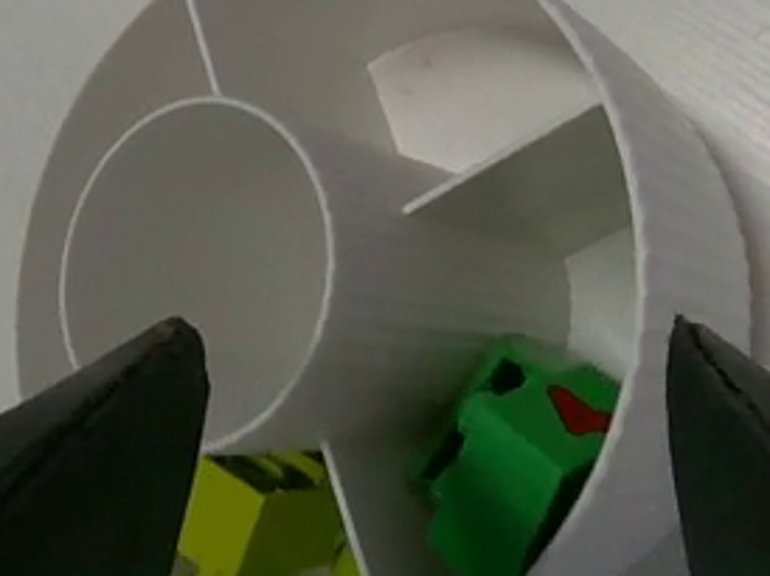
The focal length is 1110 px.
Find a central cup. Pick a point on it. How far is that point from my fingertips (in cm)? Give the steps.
Where the fingertips would meet: pixel (434, 346), depth ~ 14.9 cm
Central cup: pixel (347, 313), depth ~ 17.8 cm
Forward = object depth - fingertip depth = 17.8 - 14.9 = 2.9 cm
Right of the fingertips ~ -1.5 cm
Down from the fingertips ~ -0.2 cm
Distance = sqrt(forward**2 + right**2 + down**2) = sqrt(2.9**2 + (-1.5)**2 + (-0.2)**2) = 3.3 cm
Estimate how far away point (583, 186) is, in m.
0.220
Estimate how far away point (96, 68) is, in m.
0.242
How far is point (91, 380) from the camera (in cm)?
11.7
